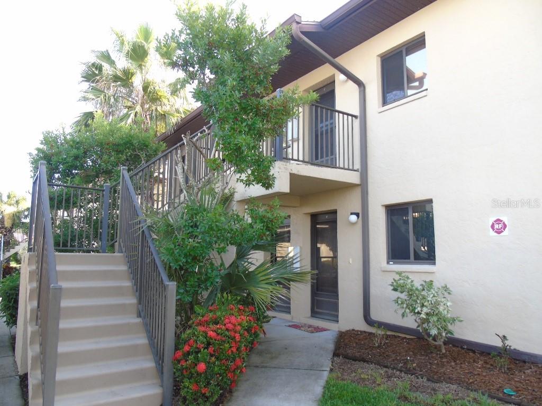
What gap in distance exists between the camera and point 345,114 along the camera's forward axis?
7.50m

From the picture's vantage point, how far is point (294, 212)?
883 centimetres

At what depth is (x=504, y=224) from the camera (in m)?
5.30

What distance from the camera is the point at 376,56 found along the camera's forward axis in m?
7.57

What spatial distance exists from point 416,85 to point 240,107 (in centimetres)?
358

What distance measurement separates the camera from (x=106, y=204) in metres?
6.93

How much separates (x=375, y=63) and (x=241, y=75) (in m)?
3.61

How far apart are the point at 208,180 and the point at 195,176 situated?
1946mm

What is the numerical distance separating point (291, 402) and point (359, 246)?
11.9ft

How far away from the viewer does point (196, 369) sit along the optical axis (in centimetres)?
380

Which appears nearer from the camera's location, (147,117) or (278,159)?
(278,159)

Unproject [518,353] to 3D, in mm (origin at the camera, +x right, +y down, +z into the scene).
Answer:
(3047, 1855, 5012)

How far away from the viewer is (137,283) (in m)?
5.16

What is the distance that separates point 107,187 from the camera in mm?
6945

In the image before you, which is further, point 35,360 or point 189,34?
point 189,34

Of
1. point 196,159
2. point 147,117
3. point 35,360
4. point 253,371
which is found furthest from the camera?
point 147,117

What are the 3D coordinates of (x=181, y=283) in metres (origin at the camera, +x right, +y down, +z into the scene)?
(-1.06, 0.96, 4.82)

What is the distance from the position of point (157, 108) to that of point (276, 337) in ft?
34.9

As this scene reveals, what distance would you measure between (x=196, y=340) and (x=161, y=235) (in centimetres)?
159

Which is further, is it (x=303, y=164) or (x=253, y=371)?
(x=303, y=164)

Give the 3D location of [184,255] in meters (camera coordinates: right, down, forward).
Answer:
(-0.96, 0.58, 4.52)

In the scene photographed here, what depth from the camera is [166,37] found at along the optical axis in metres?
5.17

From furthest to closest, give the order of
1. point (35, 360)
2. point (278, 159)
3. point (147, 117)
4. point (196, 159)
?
point (147, 117) > point (196, 159) > point (278, 159) > point (35, 360)
